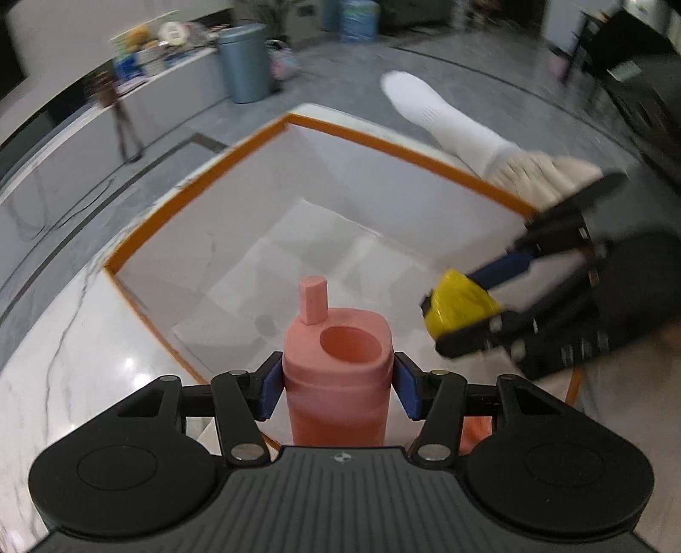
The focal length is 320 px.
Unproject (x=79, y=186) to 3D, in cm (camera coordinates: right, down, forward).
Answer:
(-118.1, -43.8, 101.4)

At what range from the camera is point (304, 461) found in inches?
2.24

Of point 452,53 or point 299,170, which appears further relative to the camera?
point 452,53

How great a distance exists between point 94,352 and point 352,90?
1.541 m

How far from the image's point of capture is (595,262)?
102 mm

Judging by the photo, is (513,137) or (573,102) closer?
(513,137)

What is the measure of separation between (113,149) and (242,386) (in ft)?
5.055

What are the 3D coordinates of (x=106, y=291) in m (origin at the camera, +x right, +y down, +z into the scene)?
(-0.273, 0.009, 0.296)

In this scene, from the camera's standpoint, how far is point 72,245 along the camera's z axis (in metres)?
0.915

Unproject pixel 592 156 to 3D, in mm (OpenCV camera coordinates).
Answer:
(1250, -637, 1127)

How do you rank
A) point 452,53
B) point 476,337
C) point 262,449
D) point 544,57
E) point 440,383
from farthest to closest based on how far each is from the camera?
point 544,57, point 452,53, point 476,337, point 440,383, point 262,449

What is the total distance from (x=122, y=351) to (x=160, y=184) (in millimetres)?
1031

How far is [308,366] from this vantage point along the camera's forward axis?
11.8cm

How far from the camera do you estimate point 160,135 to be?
1238 millimetres

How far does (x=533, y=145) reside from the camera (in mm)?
1133

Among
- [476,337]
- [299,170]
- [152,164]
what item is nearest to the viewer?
[476,337]

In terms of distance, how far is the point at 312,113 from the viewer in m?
0.465

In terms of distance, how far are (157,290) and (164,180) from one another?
1.072 meters

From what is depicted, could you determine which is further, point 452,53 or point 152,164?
point 452,53

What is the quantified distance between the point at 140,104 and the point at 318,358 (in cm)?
155.0

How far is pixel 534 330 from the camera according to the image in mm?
115

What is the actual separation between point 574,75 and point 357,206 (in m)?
3.004

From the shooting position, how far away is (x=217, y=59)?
120.8cm
